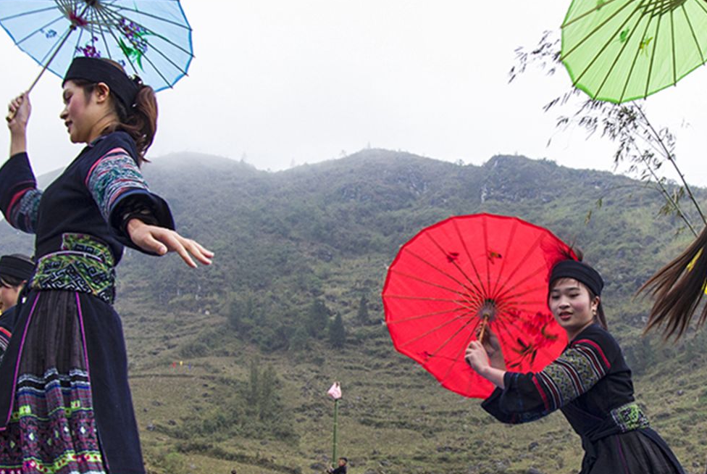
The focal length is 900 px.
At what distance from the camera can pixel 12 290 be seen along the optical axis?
16.0 ft

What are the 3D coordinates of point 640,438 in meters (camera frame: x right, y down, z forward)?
(1.19, 0.83, 3.66)

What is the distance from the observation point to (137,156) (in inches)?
133

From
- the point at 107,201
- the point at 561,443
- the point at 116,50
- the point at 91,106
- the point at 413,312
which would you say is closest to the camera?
the point at 107,201

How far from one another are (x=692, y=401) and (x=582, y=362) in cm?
7456

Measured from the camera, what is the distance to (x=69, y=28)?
4340 mm

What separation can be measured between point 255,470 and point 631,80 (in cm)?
7029

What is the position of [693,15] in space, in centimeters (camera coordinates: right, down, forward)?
(144, -94, 372)

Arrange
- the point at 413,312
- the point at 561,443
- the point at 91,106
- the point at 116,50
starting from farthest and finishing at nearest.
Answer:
the point at 561,443 > the point at 413,312 > the point at 116,50 > the point at 91,106

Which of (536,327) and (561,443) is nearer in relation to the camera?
(536,327)

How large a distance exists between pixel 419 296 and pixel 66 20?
2338mm

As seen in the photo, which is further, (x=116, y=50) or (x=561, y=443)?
(x=561, y=443)

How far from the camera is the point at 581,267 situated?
4.22 metres

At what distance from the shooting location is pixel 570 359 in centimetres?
374

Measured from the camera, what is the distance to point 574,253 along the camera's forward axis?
14.7ft

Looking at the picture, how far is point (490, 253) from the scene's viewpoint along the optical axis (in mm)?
4884

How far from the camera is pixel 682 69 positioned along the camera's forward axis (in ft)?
12.4

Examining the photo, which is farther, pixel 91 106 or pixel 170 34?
pixel 170 34

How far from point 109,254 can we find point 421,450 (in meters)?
77.5

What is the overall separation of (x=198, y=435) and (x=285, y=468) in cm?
1175

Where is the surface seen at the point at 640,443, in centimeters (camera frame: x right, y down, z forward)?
(118, 85, 364)

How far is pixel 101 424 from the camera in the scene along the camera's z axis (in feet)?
9.86

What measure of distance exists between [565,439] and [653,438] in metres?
74.5
